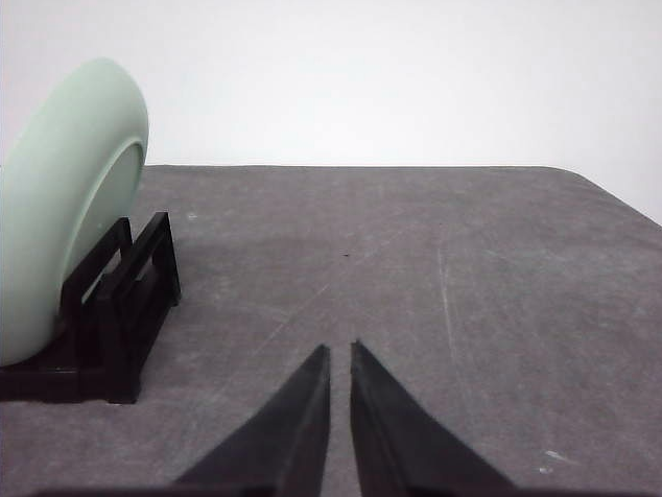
1. Is the pale green plate located at [65, 197] less than 11 cm out from the lens?
(A) No (B) Yes
(A) No
2. Which is at a greater distance from the camera, the surface at [213, 15] or the surface at [362, 431]?
(A) the surface at [213, 15] (B) the surface at [362, 431]
(A) the surface at [213, 15]
3. Range to the surface at [152, 277]?
(A) 51.5 cm (B) 75.1 cm (C) 24.2 cm (D) 35.3 cm
(D) 35.3 cm
4. How far from the camera would you say the surface at [45, 262] is?
(A) 23.1 cm (B) 43.3 cm (C) 6.6 cm (D) 12.3 cm
(A) 23.1 cm
5. The surface at [8, 243] and the surface at [514, 54]: which of them is farther from the lens?
(A) the surface at [8, 243] (B) the surface at [514, 54]
(B) the surface at [514, 54]
6. How far is the surface at [606, 212] from where the picture was taken?
(A) 221.3 cm (B) 58.0 cm (C) 113.3 cm
(B) 58.0 cm
7. If you stretched a string from the pale green plate located at [65, 197] straight to the surface at [514, 54], how long would it be?
(A) 131.0 cm (B) 62.8 cm
(B) 62.8 cm
